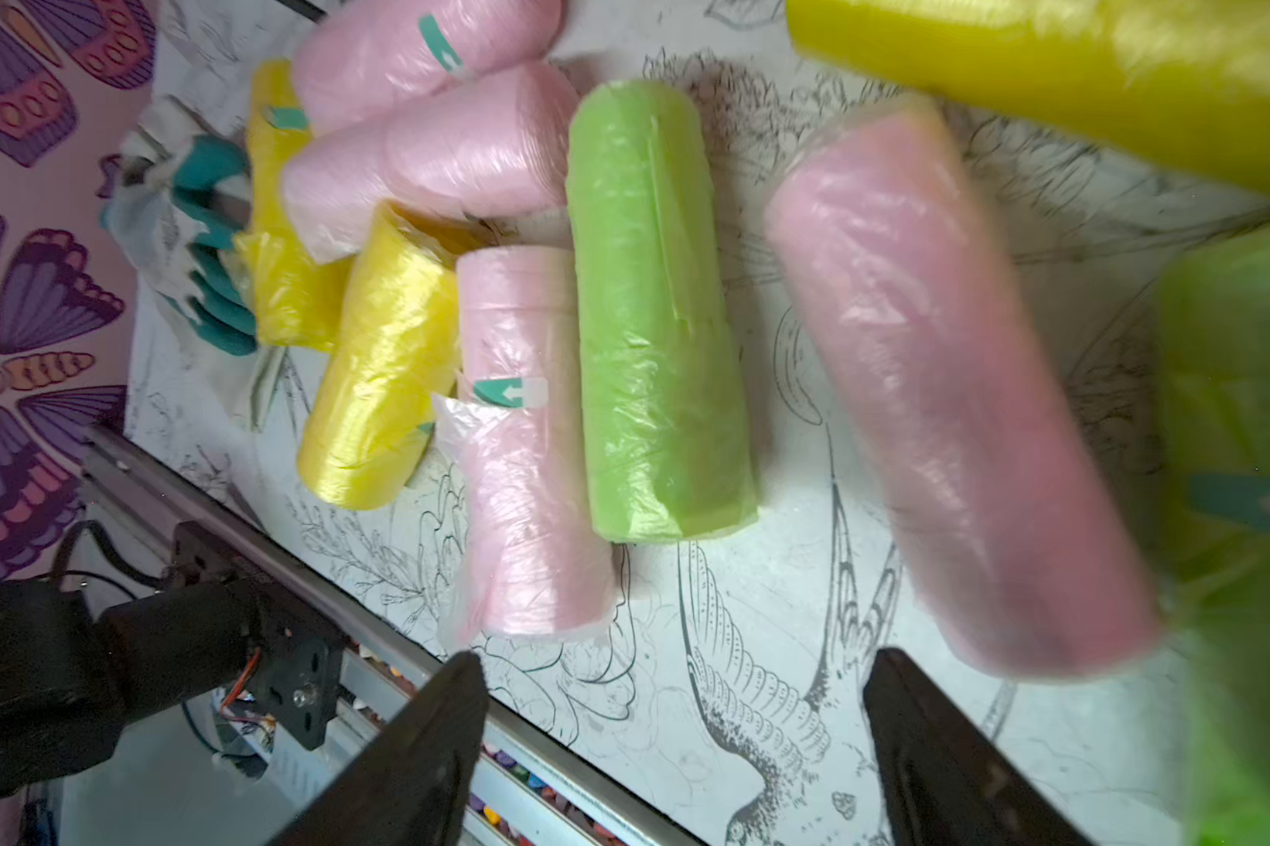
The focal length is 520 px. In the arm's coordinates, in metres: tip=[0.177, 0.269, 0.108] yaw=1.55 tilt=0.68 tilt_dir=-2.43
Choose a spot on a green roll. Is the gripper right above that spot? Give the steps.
Green roll: at (659, 350)
Spot straight below the gripper: (815, 545)
Offset right in the image ≈ -0.036 m
Offset up in the image ≈ 0.062 m
Image right, in the arm's axes = (cos(yaw), sin(yaw)) = (cos(1.55), sin(1.55)) = (0.021, 1.000)
Image up, in the arm's axes = (-sin(yaw), cos(yaw)) = (-1.000, 0.021)
Move = offset right · image right + offset up · image up = -0.036 · (0.021, 1.000) + 0.062 · (-1.000, 0.021) = (-0.063, -0.035) m
New position = tip + move = (0.177, 0.269) + (-0.063, -0.035) = (0.114, 0.234) m
Distance to move = √((-0.063)² + (-0.035)²) = 0.072 m
Lined up (within 0.02 m)? 0.072 ≥ 0.02, so no
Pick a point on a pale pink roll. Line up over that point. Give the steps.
Pale pink roll: at (1030, 579)
Spot straight below the gripper: (815, 545)
Offset right in the image ≈ 0.059 m
Offset up in the image ≈ 0.010 m (measured in the arm's xy plane; from this camera angle, the point appears below the landing spot)
Image right, in the arm's axes = (cos(yaw), sin(yaw)) = (cos(1.55), sin(1.55)) = (0.021, 1.000)
Image up, in the arm's axes = (-sin(yaw), cos(yaw)) = (-1.000, 0.021)
Move = offset right · image right + offset up · image up = 0.059 · (0.021, 1.000) + 0.010 · (-1.000, 0.021) = (-0.009, 0.059) m
New position = tip + move = (0.177, 0.269) + (-0.009, 0.059) = (0.168, 0.328) m
Distance to move = √((-0.009)² + 0.059²) = 0.060 m
Lined up before the move (within 0.02 m)? 0.060 ≥ 0.02, so no
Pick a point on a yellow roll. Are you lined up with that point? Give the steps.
Yellow roll: at (1221, 51)
Spot straight below the gripper: (815, 545)
Offset right in the image ≈ 0.092 m
Offset up in the image ≈ 0.114 m
Image right, in the arm's axes = (cos(yaw), sin(yaw)) = (cos(1.55), sin(1.55)) = (0.021, 1.000)
Image up, in the arm's axes = (-sin(yaw), cos(yaw)) = (-1.000, 0.021)
Move = offset right · image right + offset up · image up = 0.092 · (0.021, 1.000) + 0.114 · (-1.000, 0.021) = (-0.112, 0.094) m
New position = tip + move = (0.177, 0.269) + (-0.112, 0.094) = (0.065, 0.363) m
Distance to move = √((-0.112)² + 0.094²) = 0.146 m
Lined up (within 0.02 m)? 0.146 ≥ 0.02, so no
